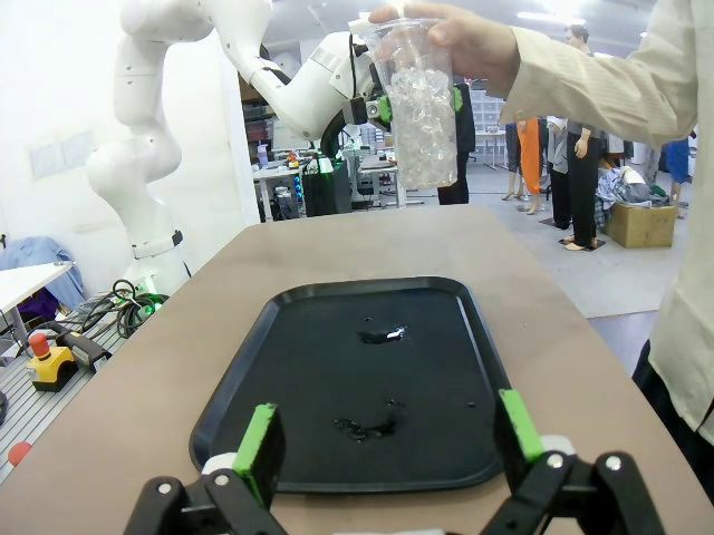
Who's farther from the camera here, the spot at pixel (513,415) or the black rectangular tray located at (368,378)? the black rectangular tray located at (368,378)
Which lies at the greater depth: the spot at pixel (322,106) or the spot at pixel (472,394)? the spot at pixel (322,106)
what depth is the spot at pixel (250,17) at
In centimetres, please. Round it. 60 cm
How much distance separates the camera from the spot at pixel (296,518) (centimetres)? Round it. 23 cm
